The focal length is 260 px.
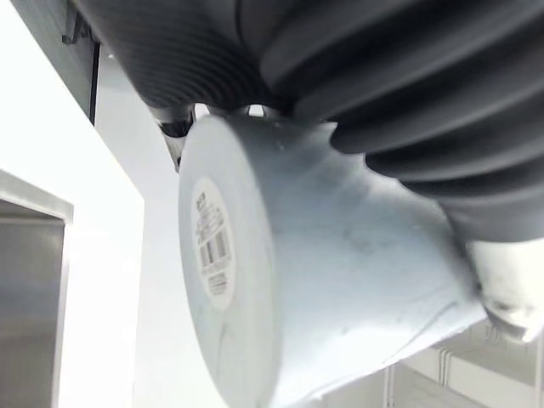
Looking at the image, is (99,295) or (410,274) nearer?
(410,274)

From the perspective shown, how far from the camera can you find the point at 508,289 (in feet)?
0.227

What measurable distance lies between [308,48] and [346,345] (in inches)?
2.60

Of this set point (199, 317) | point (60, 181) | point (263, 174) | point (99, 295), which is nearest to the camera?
point (263, 174)

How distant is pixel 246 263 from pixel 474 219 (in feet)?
0.189

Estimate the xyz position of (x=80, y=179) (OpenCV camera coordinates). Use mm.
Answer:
(-336, -51, 435)

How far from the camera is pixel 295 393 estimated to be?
0.201 ft

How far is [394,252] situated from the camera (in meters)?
0.066

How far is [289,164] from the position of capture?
0.062m

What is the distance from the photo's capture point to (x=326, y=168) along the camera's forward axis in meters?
0.064

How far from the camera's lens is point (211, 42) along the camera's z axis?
0.197 ft

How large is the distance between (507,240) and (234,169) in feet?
0.221

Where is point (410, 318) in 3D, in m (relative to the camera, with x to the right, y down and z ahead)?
(0.035, 0.029, 0.070)

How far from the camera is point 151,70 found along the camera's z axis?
69 mm

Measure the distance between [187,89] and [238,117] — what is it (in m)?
0.019

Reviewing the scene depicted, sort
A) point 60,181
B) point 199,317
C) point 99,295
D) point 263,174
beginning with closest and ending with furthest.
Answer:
point 263,174, point 199,317, point 60,181, point 99,295

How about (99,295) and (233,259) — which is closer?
(233,259)

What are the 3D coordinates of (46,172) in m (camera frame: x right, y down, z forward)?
(-0.296, -0.048, 0.326)

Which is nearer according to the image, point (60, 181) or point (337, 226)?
point (337, 226)

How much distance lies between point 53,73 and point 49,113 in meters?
0.054

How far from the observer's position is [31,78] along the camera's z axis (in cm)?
27.9

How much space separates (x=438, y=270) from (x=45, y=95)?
1.443 ft

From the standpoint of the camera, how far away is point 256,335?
0.214ft
